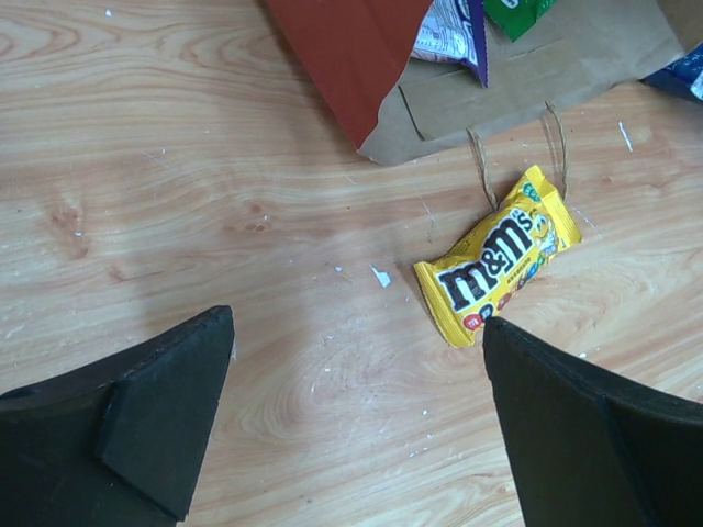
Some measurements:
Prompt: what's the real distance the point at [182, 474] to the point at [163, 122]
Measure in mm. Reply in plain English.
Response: Close to 187 millimeters.

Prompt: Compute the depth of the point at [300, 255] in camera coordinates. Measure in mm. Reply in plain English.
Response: Looks like 247 millimeters.

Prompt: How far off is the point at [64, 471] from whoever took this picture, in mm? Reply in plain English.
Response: The camera is 66 millimeters from the point at [64, 471].

